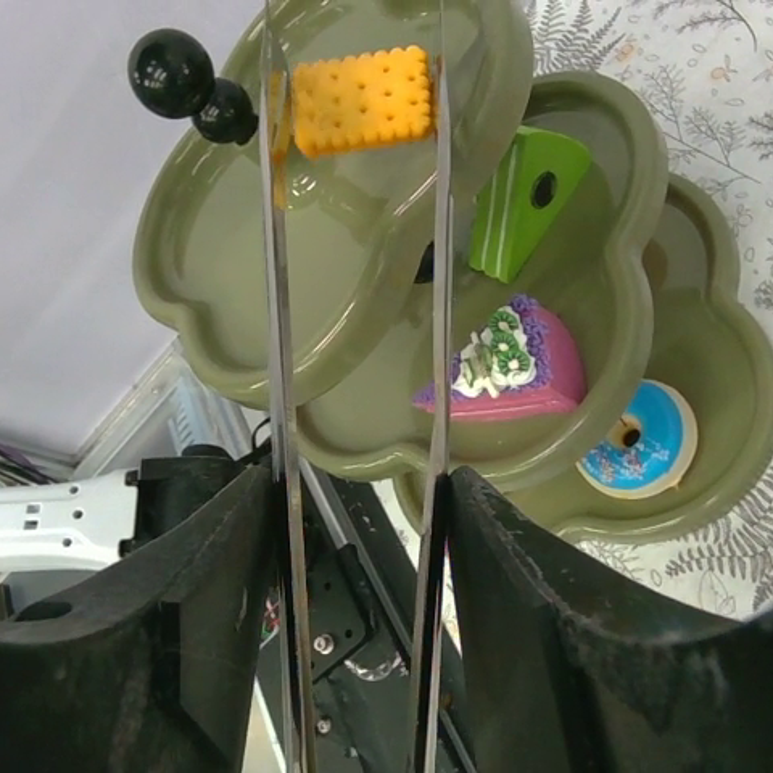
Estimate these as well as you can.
[request] Horizontally in the photo, is the path from the top tier to the blue doughnut to the right or to the left? Answer in JSON.
[reply] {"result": "right"}
[request] With respect to the camera, is the blue doughnut moved farther or closer when it's brought to the top tier? Answer in JSON.
[reply] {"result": "closer"}
[request] Say whether the top tier appears up or down from the blue doughnut in the image. Answer in JSON.
[reply] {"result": "up"}
